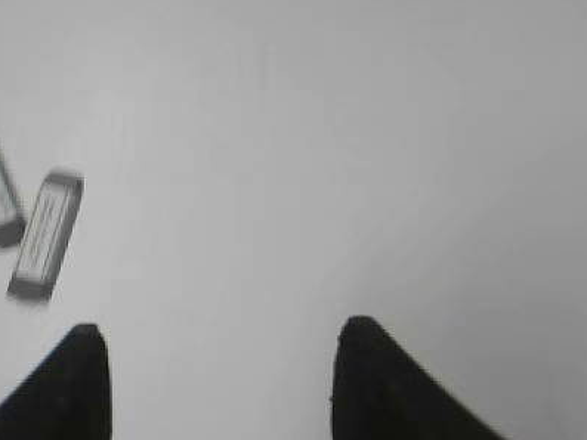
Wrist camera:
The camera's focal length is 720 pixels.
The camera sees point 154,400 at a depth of 12.0 in.
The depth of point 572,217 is 12.6 in.
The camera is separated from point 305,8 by 13.0 in.
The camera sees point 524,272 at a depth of 12.5 in.
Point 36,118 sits 12.5 in from the camera.
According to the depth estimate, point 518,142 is 12.8 in from the camera.
